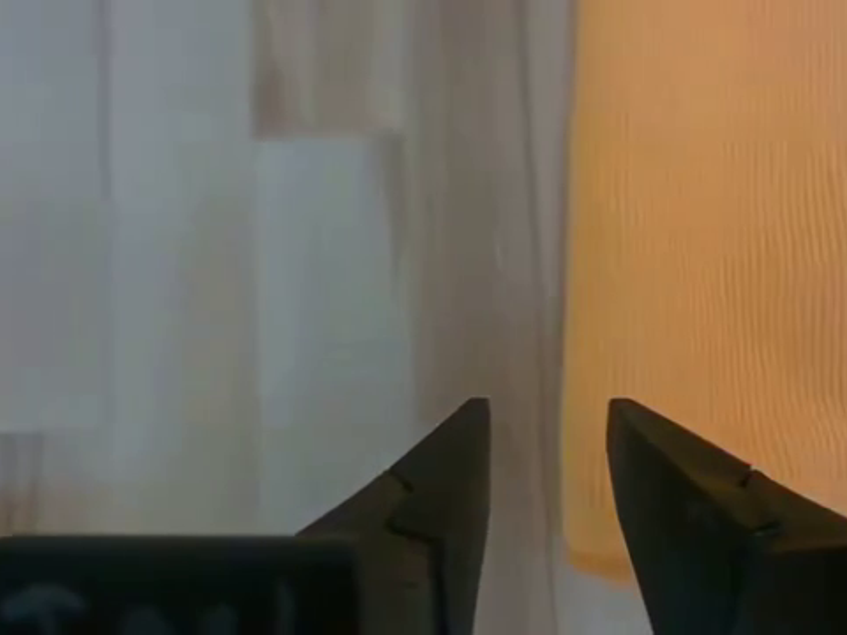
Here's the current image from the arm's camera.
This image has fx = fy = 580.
[request] Estimate the distance between the fingertips and the yellow towel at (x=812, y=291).
[reply] 87 mm
